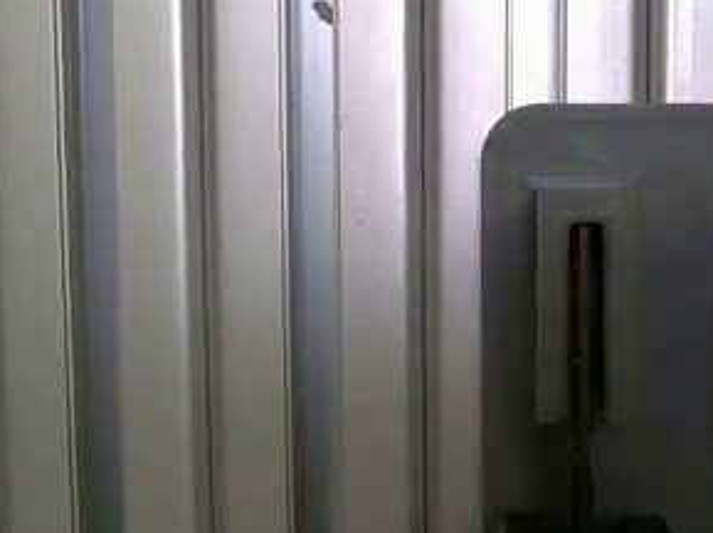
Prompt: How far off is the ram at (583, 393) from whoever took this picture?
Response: About 14.2 cm.

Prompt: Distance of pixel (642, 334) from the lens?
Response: About 15.8 cm.

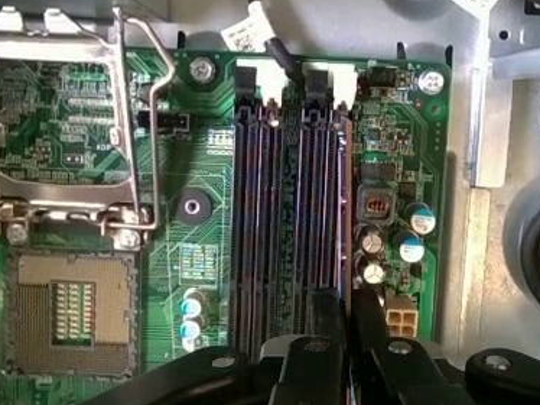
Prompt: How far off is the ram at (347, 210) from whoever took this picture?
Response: About 17.1 cm.

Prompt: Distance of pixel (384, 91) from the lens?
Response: About 17.6 cm.

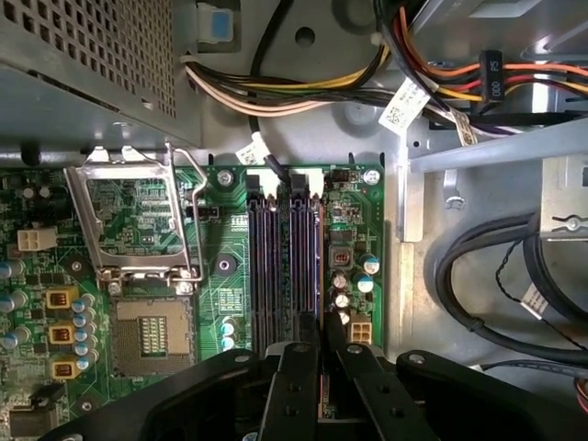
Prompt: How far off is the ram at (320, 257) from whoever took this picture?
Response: About 16.4 cm.

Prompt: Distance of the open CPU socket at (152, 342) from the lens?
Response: About 18.6 cm.

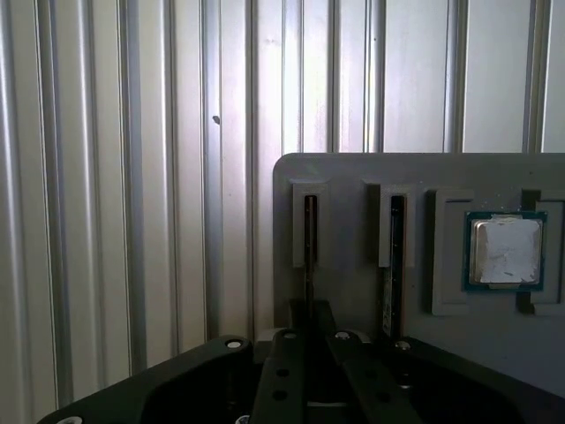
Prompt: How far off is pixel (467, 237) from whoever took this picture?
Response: About 15.7 cm.

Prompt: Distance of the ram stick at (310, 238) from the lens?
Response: About 16.2 cm.

